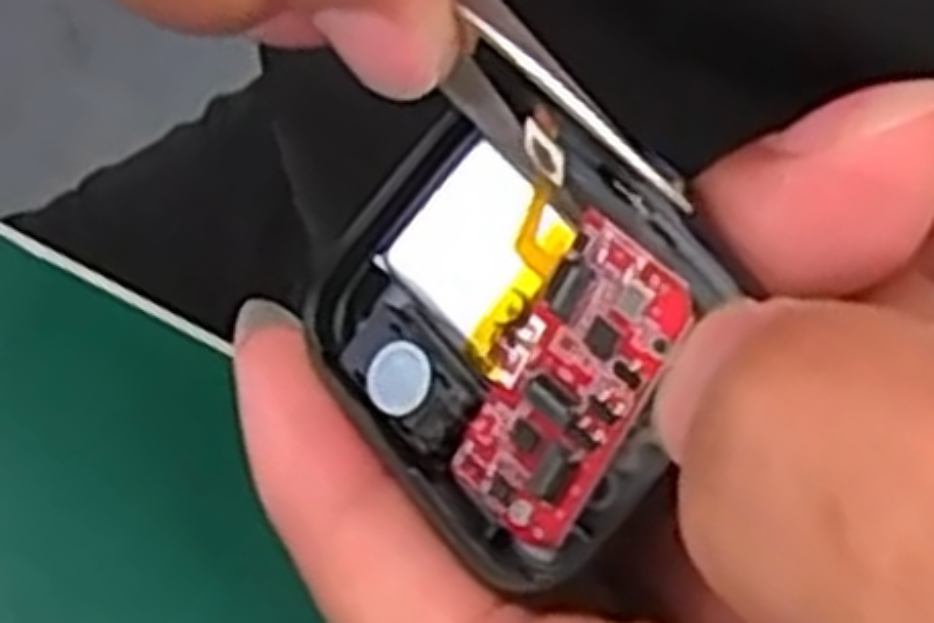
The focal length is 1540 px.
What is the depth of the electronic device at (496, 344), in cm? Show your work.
Opposite edges: (641, 152), (425, 517)
Real size ~ 4.0 cm
Size in the image = sqrt((641 - 425)**2 + (517 - 152)**2) = 424 px
Depth = focal length * real size / size in the image = 1540 * 4.0 / 424 = 14.5 cm
